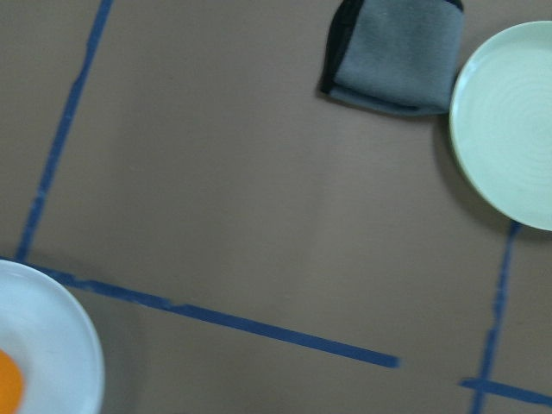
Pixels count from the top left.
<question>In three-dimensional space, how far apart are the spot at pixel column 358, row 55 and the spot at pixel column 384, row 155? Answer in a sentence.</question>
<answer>Measured point to point, the spot at pixel column 358, row 55 and the spot at pixel column 384, row 155 are 0.089 m apart.</answer>
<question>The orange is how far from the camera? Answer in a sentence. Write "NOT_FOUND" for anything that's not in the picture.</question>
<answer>The depth of the orange is 0.304 m.</answer>
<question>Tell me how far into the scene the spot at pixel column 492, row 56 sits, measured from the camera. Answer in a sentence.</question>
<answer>The distance from the camera to the spot at pixel column 492, row 56 is 0.362 m.</answer>
